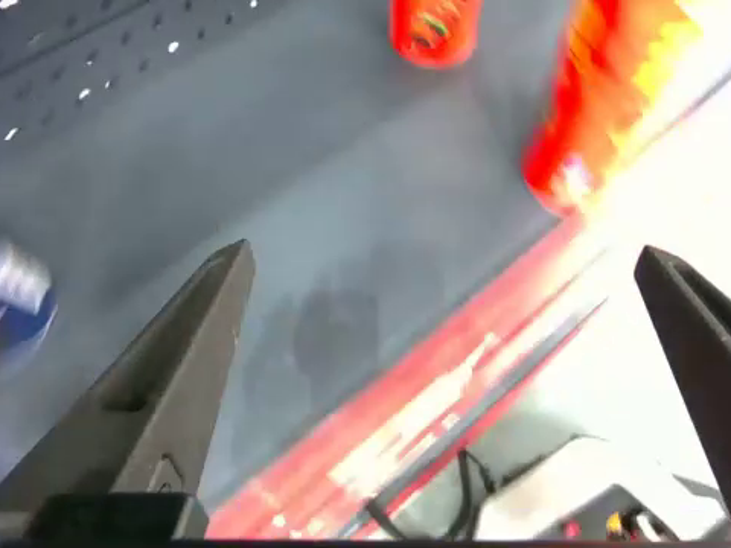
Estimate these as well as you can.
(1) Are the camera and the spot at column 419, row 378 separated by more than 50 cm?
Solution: no
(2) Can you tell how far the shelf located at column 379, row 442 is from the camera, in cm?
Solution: 29.7 cm
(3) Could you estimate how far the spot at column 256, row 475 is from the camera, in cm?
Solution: 27.5 cm
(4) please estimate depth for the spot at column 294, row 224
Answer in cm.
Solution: 34.7 cm
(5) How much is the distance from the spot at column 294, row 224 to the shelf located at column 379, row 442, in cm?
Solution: 15.3 cm
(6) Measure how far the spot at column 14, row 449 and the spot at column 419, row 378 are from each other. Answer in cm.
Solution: 23.1 cm
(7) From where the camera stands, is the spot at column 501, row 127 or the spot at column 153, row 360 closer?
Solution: the spot at column 153, row 360
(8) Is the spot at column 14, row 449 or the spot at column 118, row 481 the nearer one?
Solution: the spot at column 118, row 481
